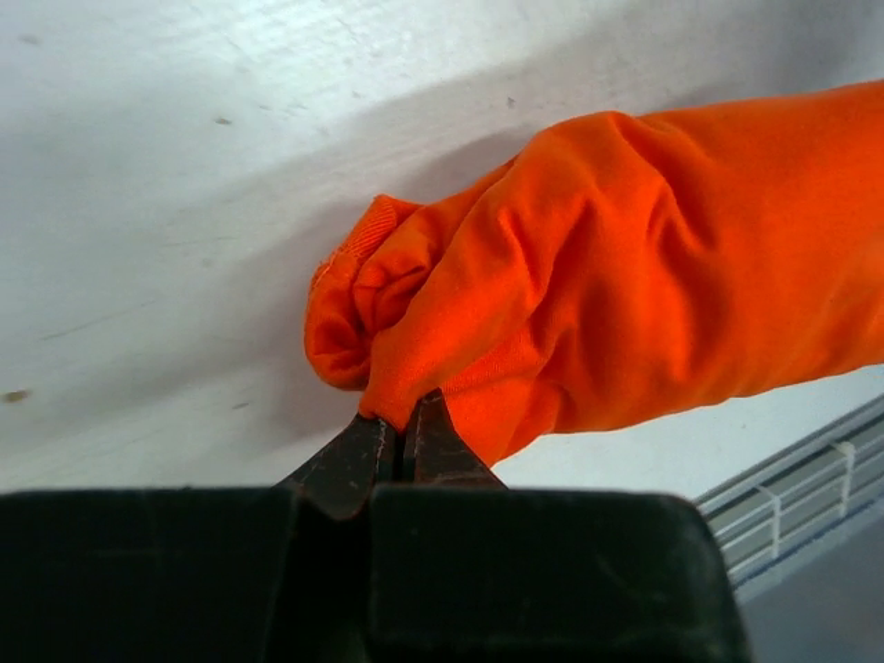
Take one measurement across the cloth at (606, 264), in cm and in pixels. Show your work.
Actual size ≈ 8.8 cm
Edge pixels: (570, 121), (646, 419)
Size in the image = sqrt((646 - 570)^2 + (419 - 121)^2) = 308 px
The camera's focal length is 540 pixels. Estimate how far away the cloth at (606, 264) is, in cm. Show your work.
Depth = focal length * actual size / size in the image = 540 * 8.8 / 308 = 15.4 cm
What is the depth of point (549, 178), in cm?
13.7
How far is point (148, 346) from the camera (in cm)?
17.4
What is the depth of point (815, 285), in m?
0.144
